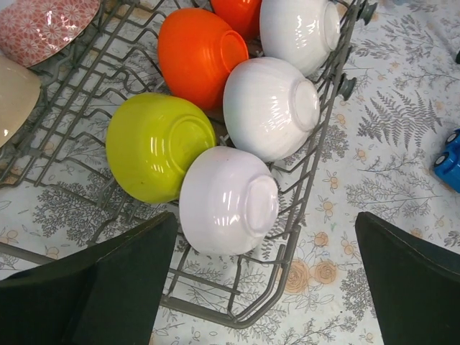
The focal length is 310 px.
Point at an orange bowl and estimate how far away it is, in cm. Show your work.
Location: (202, 48)
Opposite edges: (159, 34), (228, 74)
Size in pixels = sqrt((228 - 159)**2 + (74 - 34)**2) = 80 px
Physical size ~ 7.8 cm
Depth = focal length * physical size / size in pixels = 310 * 7.8 / 80 = 30.2 cm
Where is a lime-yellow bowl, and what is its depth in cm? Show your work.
Location: (159, 136)
Opposite edges: (122, 187), (185, 100)
Size in pixels = sqrt((185 - 122)**2 + (187 - 100)**2) = 107 px
Physical size ~ 10.0 cm
Depth = focal length * physical size / size in pixels = 310 * 10.0 / 107 = 29.0 cm
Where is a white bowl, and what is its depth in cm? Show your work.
Location: (272, 100)
Opposite edges: (225, 86), (311, 129)
Size in pixels = sqrt((311 - 225)**2 + (129 - 86)**2) = 96 px
Physical size ~ 9.9 cm
Depth = focal length * physical size / size in pixels = 310 * 9.9 / 96 = 32.0 cm
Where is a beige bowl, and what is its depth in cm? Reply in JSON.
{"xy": [3, 85], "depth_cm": 26.0}
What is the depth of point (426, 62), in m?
0.52
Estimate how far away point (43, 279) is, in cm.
6.6
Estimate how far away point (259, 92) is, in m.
0.30
